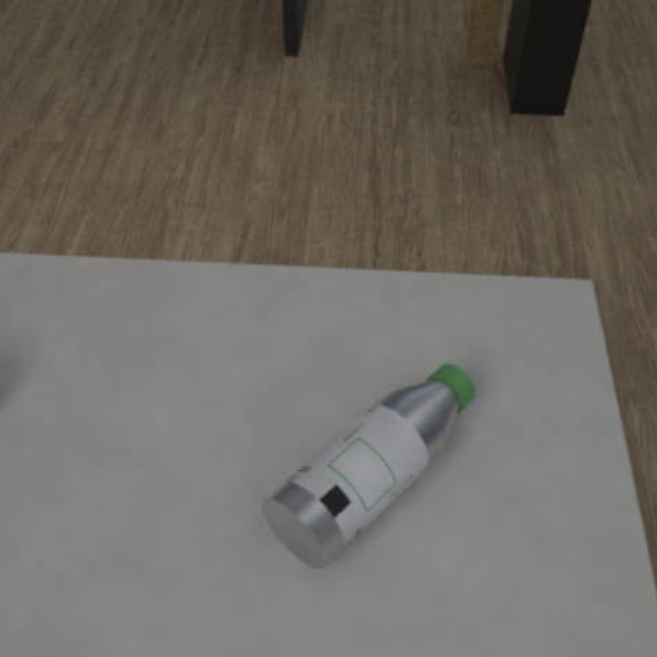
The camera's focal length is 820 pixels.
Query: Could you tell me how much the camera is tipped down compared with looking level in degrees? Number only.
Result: 47
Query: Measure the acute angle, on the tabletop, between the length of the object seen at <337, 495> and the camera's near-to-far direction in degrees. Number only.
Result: 44
